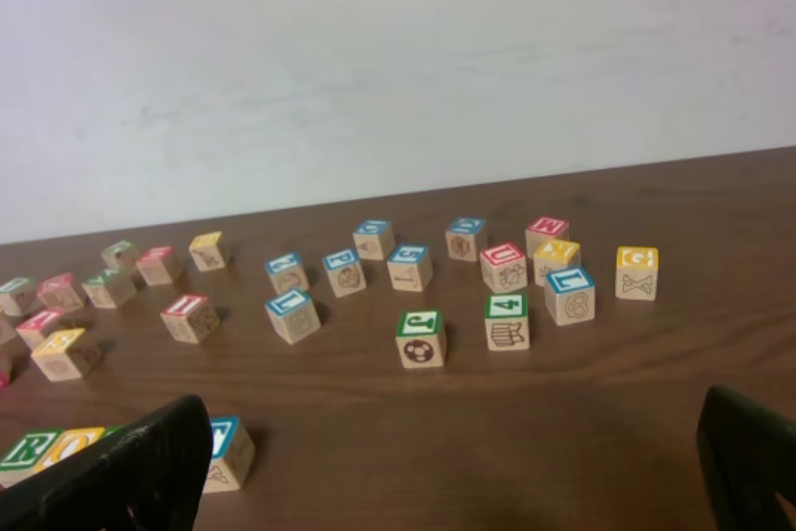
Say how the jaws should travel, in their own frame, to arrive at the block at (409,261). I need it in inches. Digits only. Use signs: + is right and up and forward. [-1.3, -4.1, 12.2]
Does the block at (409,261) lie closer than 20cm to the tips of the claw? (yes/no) No.
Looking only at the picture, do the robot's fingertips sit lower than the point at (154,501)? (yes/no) No.
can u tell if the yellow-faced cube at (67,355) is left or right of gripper left
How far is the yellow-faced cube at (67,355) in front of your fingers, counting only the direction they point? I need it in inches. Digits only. 9.6
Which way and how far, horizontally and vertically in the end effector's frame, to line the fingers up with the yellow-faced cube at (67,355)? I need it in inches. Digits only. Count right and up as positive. [-12.1, -6.2]
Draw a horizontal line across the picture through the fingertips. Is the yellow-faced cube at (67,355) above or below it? Above.
